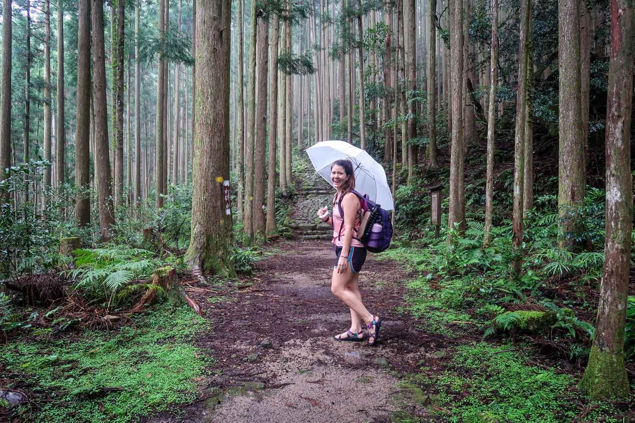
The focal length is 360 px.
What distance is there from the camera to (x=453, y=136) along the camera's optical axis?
24.9ft

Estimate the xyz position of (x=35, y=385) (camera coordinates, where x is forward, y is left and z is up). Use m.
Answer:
(2.53, 1.96, -1.21)

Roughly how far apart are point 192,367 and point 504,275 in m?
4.43

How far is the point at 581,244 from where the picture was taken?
5.84 m

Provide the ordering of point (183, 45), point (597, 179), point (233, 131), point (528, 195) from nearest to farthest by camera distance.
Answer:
point (528, 195), point (597, 179), point (183, 45), point (233, 131)

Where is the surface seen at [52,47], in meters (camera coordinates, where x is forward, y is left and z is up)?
(20.72, 15.05, 9.35)

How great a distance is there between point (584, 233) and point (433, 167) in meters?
9.01

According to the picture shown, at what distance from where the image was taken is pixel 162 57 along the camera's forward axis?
44.3ft

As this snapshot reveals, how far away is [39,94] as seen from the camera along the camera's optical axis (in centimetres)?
2183

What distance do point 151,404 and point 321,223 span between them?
1331cm

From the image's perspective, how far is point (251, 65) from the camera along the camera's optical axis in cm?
1067

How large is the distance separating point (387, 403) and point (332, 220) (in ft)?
5.34

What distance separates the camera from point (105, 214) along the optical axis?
9953 mm

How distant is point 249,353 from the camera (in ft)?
10.9

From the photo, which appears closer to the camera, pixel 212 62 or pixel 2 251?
pixel 2 251

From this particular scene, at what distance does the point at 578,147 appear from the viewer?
6176 mm

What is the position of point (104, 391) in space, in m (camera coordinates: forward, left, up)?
(2.49, 1.45, -1.23)

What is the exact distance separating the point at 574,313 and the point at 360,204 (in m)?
2.58

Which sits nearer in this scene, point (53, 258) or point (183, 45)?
point (53, 258)

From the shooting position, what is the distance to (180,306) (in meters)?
4.48

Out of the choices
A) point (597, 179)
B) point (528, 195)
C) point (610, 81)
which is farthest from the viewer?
point (597, 179)

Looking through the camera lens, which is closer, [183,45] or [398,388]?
[398,388]

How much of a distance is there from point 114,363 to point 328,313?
243cm
